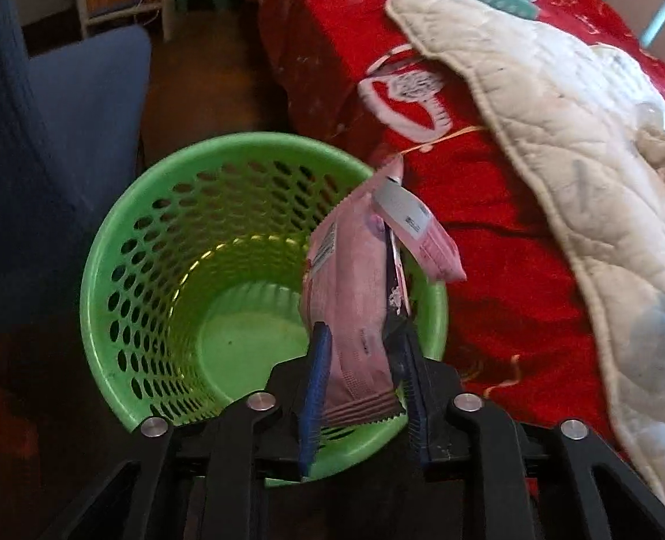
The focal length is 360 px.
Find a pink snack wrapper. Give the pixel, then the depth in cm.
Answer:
(363, 287), 13.1 cm

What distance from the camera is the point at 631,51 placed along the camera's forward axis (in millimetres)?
796

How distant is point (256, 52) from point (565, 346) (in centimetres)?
130.3

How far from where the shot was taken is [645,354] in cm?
17.7

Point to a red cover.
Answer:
(363, 15)

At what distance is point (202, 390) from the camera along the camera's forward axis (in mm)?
386

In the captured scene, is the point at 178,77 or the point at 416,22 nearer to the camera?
the point at 416,22

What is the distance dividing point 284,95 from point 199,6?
0.829m

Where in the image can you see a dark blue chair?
(17, 148)

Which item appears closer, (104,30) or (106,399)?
(106,399)

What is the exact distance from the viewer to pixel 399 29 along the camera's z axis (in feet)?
1.326

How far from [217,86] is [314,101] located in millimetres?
650

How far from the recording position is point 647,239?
19.7 cm

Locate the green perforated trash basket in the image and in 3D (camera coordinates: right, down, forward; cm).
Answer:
(143,241), at (-16.2, -2.1, 27.2)

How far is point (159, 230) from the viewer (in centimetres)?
29.0

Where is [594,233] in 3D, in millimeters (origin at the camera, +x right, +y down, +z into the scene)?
(201, -25, 219)

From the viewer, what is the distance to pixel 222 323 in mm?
452

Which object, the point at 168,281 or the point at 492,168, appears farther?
the point at 168,281

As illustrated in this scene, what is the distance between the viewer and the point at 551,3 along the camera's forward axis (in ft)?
2.487

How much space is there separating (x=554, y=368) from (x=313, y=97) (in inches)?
20.68

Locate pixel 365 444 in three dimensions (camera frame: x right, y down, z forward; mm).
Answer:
(20, 114, 212)
